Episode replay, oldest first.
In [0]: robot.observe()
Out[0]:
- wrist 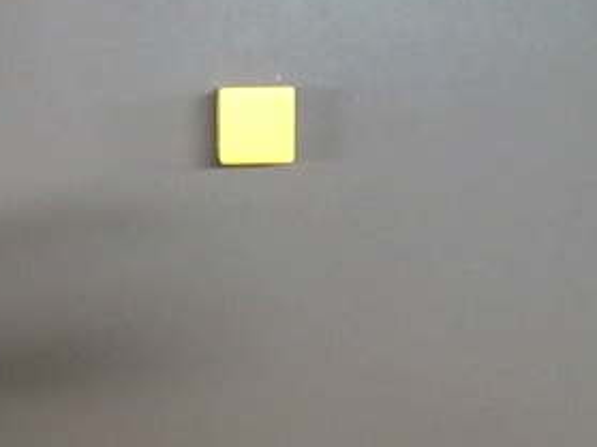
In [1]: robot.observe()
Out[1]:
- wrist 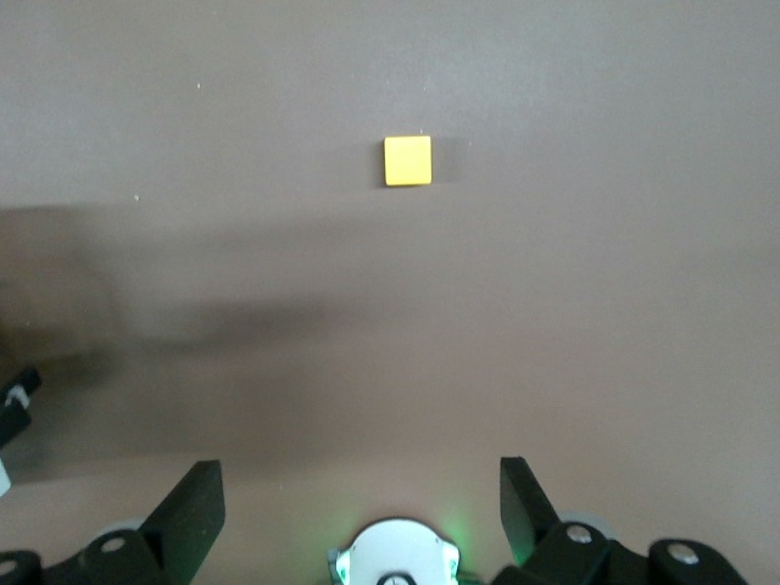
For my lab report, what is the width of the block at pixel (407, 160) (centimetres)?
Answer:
Maybe 5 centimeters.
